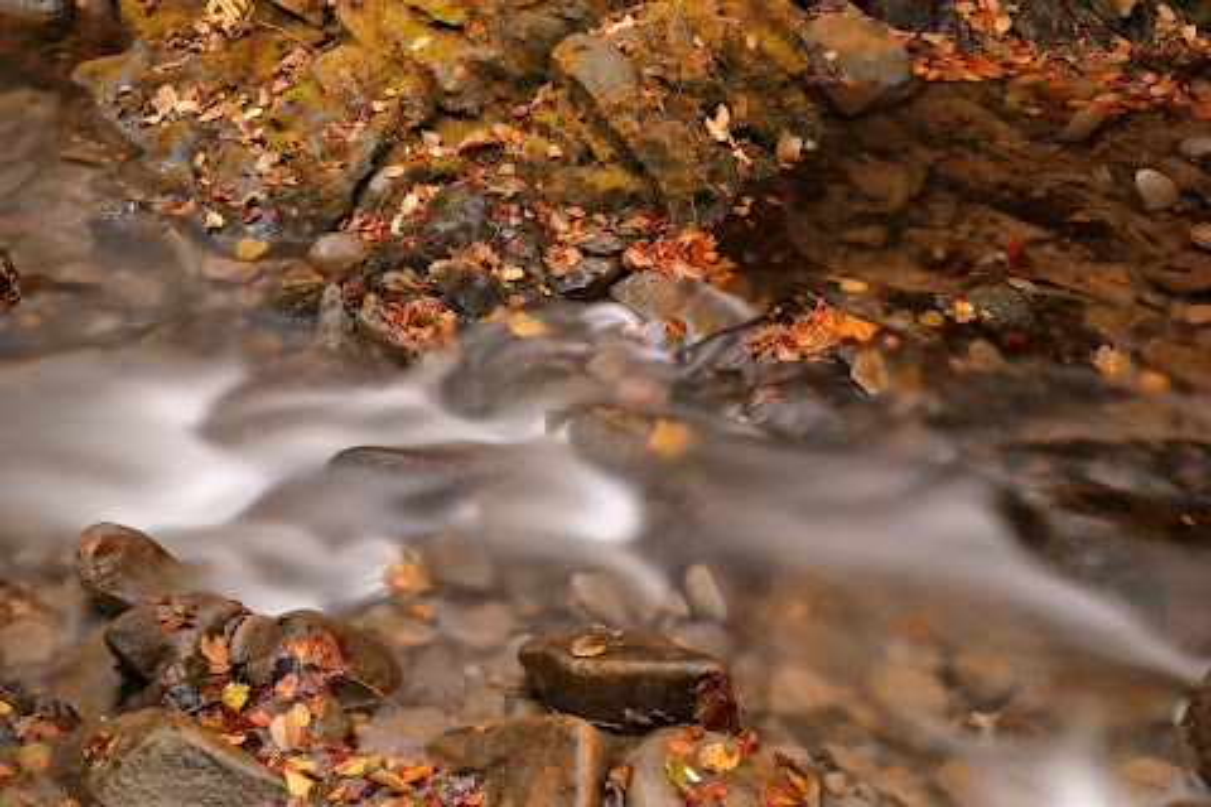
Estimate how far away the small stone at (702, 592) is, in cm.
535.5
